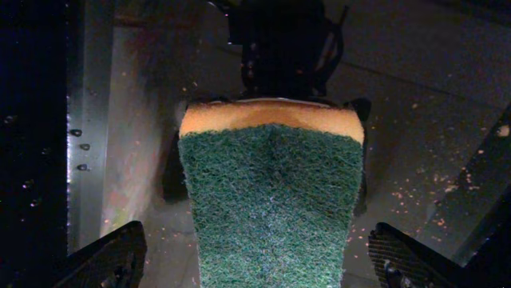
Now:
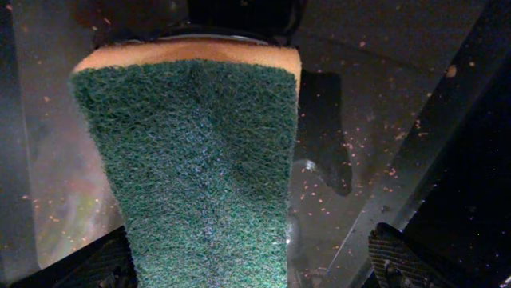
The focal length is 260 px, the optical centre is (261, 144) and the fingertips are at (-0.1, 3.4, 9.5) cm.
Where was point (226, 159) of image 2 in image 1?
[291, 206]
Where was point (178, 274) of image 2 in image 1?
out of view
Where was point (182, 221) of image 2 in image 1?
[245, 256]
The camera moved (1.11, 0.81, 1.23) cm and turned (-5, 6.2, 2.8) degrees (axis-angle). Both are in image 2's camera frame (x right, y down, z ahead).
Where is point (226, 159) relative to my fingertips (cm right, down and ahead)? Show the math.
Match in image 1: (291, 206)
Lens distortion: small
Without the rotation = (291, 206) rotated by (5, -6.2, -2.8) degrees = (265, 181)
Disparity in x = 265 - 226 = 39 px
Pixels from centre = 265 - 261 = 4 px
Depth = (focal length * move right - pixels from centre * move ahead) / disparity = (260 * 1.11 - 4 * 1.23) / 39 = (288.6 - 4.92) / 39 = 283.68 / 39 = 7.3 cm
Right of the camera = (x - centre x) * depth / focal length = (226 - 261) * 7.3 / 260 = -1.0 cm
Down from the camera = (y - centre y) * depth / focal length = (159 - 144) * 7.3 / 260 = 0.4 cm
Offset = (right, down, depth) - fingertips = (-1.0, 0.4, 7.3) - (-0.1, 3.4, 9.5) = (-0.9, -3.0, -2.2) cm
Would the fingertips close on that exact spot? no
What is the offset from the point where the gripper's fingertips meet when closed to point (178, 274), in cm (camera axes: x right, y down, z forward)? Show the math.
Match in image 1: out of view, so can't triangulate
Depth ≈ 8.5 cm
Right of the camera = (x - centre x) * depth / focal length = (178 - 261) * 8.5 / 260 = -2.7 cm
Down from the camera = (y - centre y) * depth / focal length = (274 - 144) * 8.5 / 260 = 4.2 cm
Offset = (right, down, depth) - fingertips = (-2.7, 4.2, 8.5) - (-0.1, 3.4, 9.5) = (-2.6, 0.8, -1.0) cm
Would the fingertips close on that exact spot? maybe
